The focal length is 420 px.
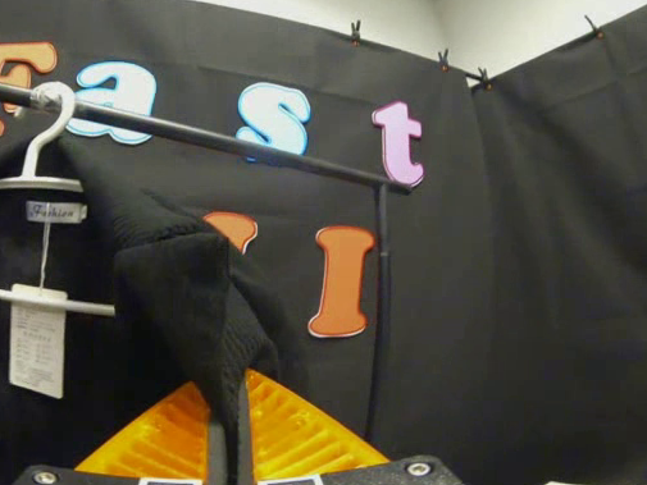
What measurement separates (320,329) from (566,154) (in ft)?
3.305

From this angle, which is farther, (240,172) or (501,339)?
(501,339)

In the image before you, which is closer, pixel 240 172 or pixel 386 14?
pixel 240 172

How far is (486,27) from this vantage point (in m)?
1.994

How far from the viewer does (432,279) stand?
3.882 ft

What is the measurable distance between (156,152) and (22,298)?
0.726 m

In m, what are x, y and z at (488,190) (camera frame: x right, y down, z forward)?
(0.609, -0.186, 1.393)

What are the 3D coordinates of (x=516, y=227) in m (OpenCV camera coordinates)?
(0.675, -0.030, 1.305)

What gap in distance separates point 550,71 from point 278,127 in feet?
3.435

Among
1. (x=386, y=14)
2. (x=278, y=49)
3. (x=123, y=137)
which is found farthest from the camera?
(x=386, y=14)

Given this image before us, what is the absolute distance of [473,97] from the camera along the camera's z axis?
1.475 m

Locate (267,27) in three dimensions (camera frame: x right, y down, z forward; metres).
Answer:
(-0.139, -0.724, 1.057)

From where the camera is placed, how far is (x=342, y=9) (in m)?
1.886

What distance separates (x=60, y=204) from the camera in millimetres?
256

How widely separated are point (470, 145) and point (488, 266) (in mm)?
476

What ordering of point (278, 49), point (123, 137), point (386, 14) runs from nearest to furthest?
point (123, 137)
point (278, 49)
point (386, 14)

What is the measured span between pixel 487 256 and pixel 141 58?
126.6 cm

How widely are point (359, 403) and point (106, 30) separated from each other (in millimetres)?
1307

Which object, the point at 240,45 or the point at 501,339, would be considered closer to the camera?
the point at 240,45

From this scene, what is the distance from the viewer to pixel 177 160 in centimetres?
89.5

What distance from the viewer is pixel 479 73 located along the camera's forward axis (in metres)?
1.496

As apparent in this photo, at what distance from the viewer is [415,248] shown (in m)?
1.169

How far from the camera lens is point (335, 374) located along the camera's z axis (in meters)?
0.974
